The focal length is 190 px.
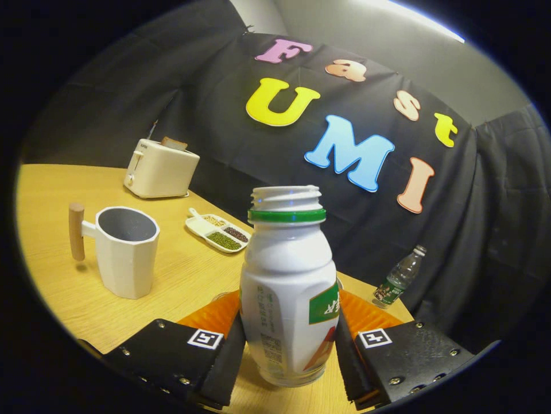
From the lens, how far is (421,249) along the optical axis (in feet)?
0.97

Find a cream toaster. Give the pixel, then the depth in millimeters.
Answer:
[161, 168], 459 millimeters

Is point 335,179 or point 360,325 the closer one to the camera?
point 360,325

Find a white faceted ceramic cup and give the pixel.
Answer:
(125,252)

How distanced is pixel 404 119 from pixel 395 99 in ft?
0.46

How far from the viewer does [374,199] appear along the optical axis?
0.68 meters

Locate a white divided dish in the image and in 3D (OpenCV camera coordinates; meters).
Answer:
(217, 230), at (-0.144, 0.066, 0.449)

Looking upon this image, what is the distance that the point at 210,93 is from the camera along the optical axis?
2.596 ft

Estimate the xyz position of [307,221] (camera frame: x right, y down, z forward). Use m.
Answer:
(0.015, 0.008, 0.084)

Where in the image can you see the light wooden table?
(52,190)

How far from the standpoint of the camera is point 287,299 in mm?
76

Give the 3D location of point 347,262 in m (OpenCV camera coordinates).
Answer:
(0.300, 0.267, 0.718)

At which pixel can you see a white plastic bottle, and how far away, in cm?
[288, 287], 7.7 cm

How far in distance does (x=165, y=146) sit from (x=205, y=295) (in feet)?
1.53

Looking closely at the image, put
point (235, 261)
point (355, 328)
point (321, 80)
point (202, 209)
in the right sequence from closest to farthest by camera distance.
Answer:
1. point (355, 328)
2. point (235, 261)
3. point (202, 209)
4. point (321, 80)

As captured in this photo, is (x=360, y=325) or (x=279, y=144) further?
(x=279, y=144)

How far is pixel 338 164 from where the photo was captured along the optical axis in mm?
702

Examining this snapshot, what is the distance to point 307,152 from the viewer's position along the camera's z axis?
72.4 cm

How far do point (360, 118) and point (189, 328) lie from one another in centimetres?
88.9

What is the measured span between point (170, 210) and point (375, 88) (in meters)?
1.03

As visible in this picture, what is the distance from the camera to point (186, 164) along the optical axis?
550 mm

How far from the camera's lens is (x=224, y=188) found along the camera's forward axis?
0.80 meters

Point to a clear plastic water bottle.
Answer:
[400,277]
